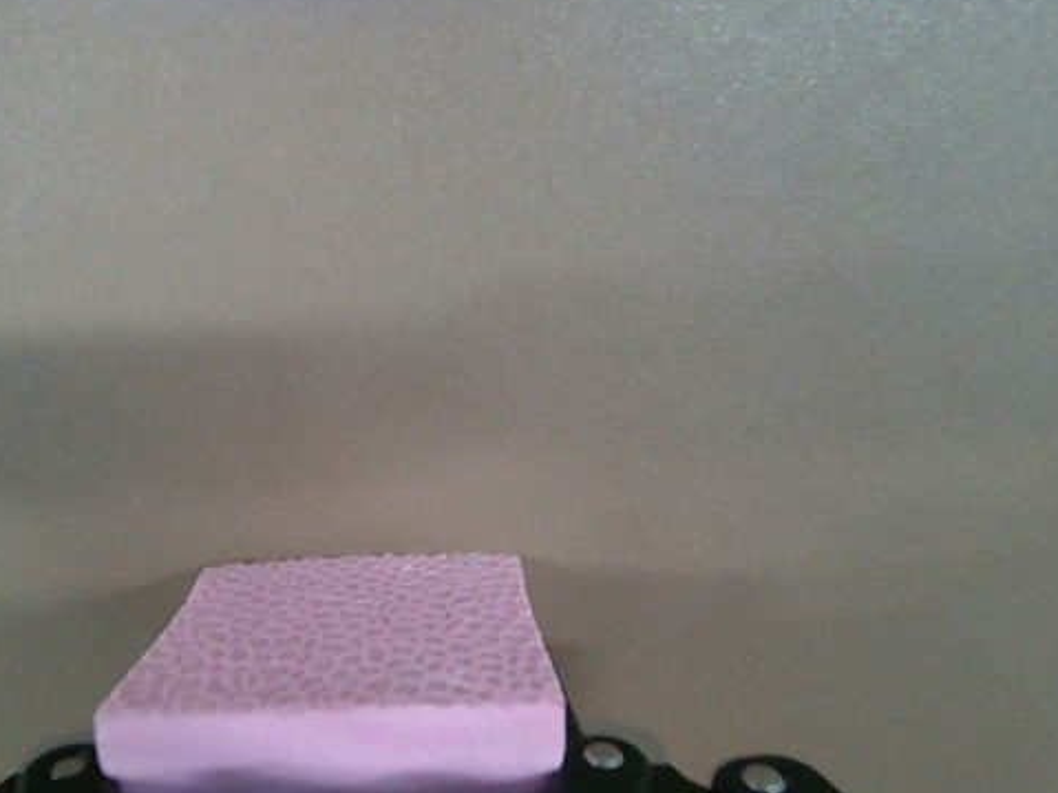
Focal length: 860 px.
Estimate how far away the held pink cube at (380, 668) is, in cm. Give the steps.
Real size ≈ 5.9 cm
Opposite edges: (128, 672), (552, 666)
Apparent size = √((552 − 128)² + (672 − 666)²) = 424 px
Distance from the camera = focal length × real size ÷ apparent size = 860 × 5.9 ÷ 424 = 12.0 cm
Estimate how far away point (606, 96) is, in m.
0.146
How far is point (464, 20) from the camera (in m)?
0.144
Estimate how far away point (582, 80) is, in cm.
14.6
